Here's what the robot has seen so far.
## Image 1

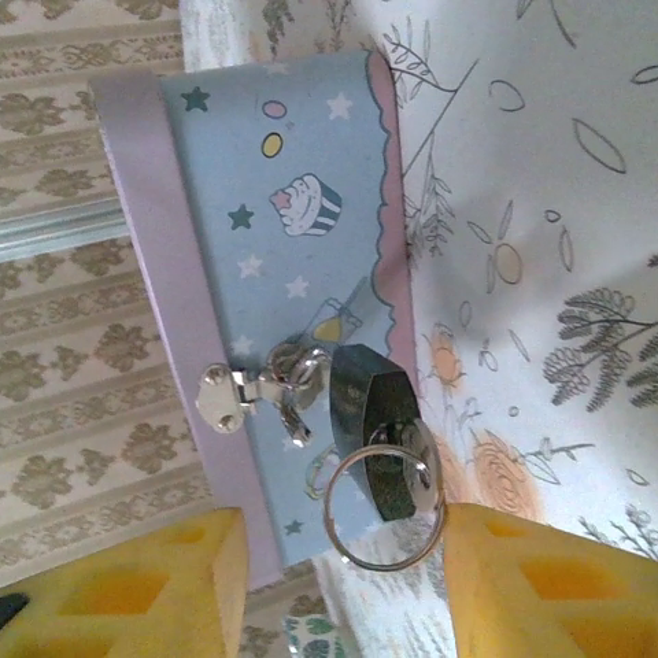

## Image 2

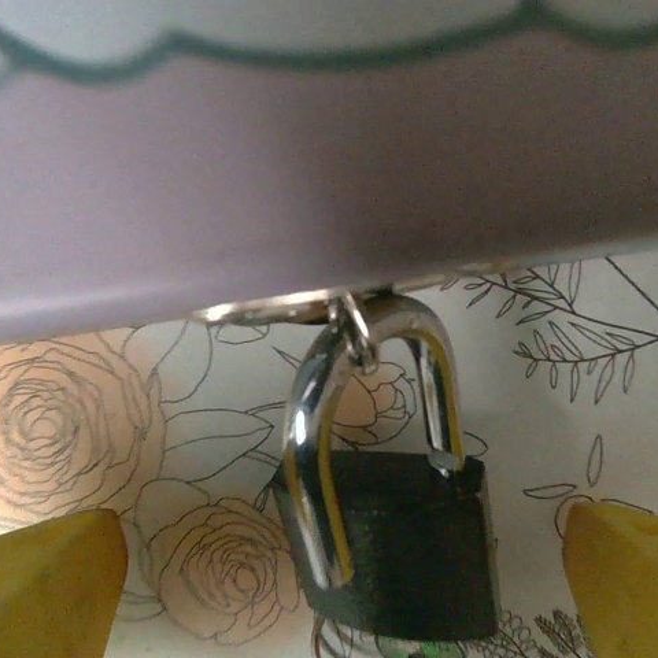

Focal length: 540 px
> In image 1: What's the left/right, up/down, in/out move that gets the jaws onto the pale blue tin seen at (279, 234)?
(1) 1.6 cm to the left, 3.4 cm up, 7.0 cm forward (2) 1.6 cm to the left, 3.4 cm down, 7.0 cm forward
1
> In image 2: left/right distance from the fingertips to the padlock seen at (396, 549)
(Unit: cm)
0.7 cm to the right
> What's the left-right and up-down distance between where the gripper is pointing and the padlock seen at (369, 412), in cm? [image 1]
0.6 cm to the right, 0.6 cm up
